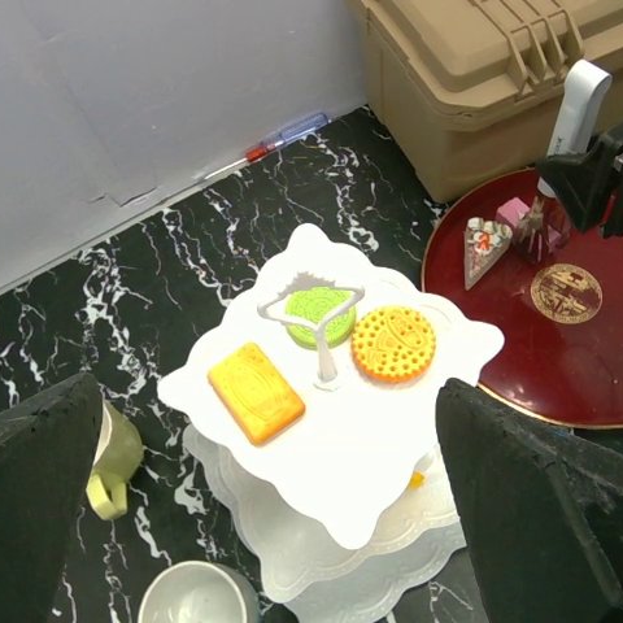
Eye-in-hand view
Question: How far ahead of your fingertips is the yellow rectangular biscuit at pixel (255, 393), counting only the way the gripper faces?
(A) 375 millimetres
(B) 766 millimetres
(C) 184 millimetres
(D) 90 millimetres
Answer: (D)

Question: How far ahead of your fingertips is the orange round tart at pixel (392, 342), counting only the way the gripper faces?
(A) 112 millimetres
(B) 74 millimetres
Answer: (A)

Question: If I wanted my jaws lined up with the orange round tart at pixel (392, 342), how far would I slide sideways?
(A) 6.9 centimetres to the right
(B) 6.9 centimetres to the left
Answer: (A)

